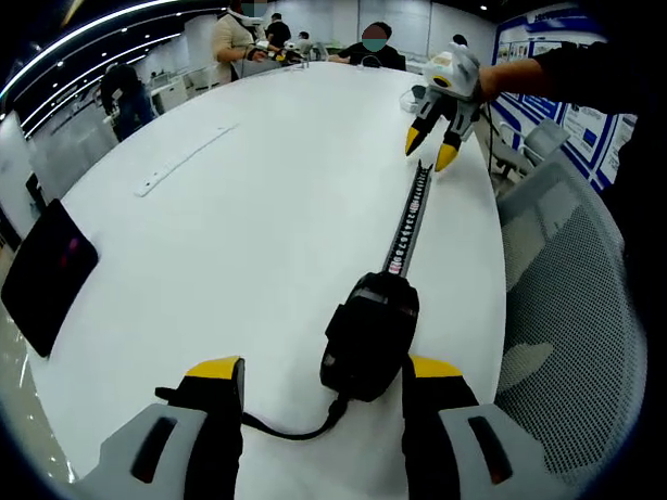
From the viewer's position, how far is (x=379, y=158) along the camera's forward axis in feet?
1.254

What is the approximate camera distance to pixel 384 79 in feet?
3.130

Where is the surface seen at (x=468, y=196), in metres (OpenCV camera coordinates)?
(0.224, -0.089, 0.328)

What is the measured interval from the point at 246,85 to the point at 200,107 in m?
0.351

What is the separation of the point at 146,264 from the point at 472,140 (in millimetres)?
745

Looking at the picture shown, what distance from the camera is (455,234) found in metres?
0.276

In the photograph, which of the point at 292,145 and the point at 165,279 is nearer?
the point at 165,279

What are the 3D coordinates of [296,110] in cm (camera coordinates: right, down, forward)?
(-10.2, -38.9, 54.8)

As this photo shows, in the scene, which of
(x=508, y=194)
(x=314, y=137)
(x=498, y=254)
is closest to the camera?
(x=498, y=254)

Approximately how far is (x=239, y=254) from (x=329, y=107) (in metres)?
0.523

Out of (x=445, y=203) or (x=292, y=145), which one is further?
(x=292, y=145)

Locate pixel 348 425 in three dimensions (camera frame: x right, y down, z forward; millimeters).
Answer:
(12, 141, 145)

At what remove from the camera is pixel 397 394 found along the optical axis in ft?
0.533

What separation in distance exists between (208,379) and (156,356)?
6.47 inches

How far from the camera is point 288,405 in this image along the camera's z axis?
0.156 metres

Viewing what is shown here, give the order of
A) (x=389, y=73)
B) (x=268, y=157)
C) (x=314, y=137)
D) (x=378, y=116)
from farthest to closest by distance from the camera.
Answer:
(x=389, y=73)
(x=378, y=116)
(x=314, y=137)
(x=268, y=157)

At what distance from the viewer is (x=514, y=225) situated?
29.0 cm

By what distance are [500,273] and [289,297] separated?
0.852 ft

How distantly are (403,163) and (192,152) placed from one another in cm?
44.3

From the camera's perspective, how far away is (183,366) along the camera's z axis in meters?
0.164

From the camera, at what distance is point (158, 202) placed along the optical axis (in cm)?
30.7

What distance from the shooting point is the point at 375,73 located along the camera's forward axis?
3.612 feet

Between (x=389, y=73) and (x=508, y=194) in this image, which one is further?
(x=389, y=73)
